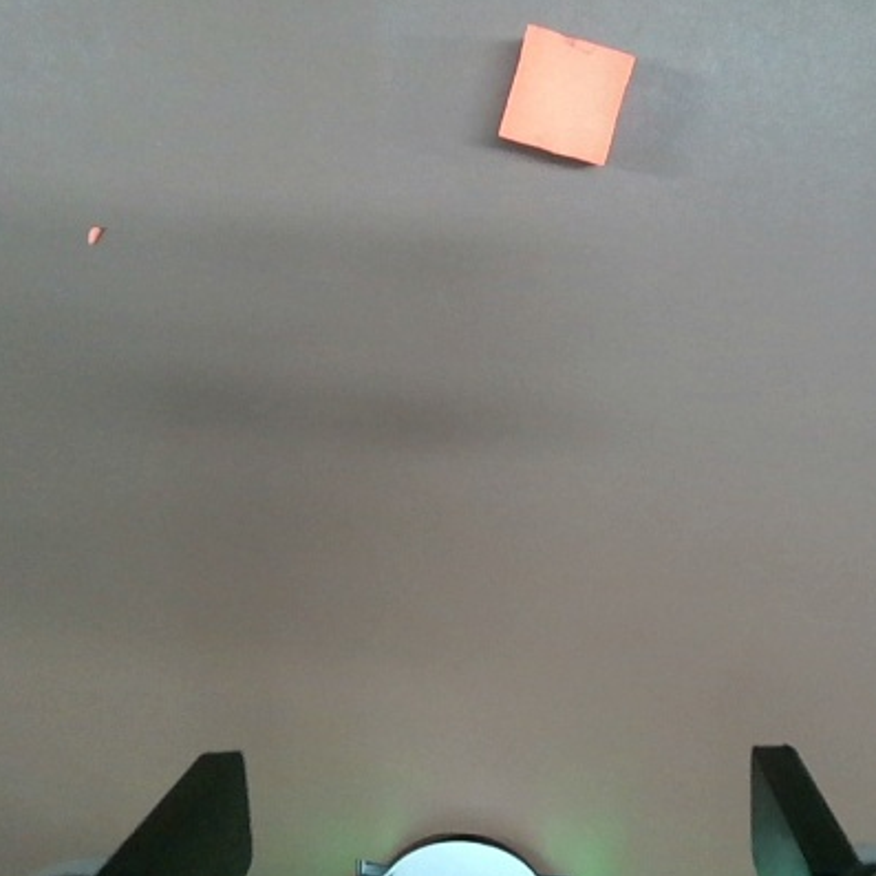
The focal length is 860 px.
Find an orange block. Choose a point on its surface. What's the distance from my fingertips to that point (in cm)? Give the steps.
Where the fingertips would meet: at (500, 760), depth ≈ 16.4 cm
Orange block: at (568, 82), depth ≈ 47.0 cm
Ahead = object depth - fingertip depth = 47.0 - 16.4 = 30.6 cm
Right of the fingertips ≈ 1.7 cm
Down from the fingertips ≈ -26.2 cm
Distance = sqrt(ahead^2 + right^2 + down^2) = sqrt(30.6^2 + 1.7^2 + (-26.2)^2) = 40.3 cm
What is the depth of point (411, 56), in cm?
51.4
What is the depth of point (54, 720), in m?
0.69
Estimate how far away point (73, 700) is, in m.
0.69
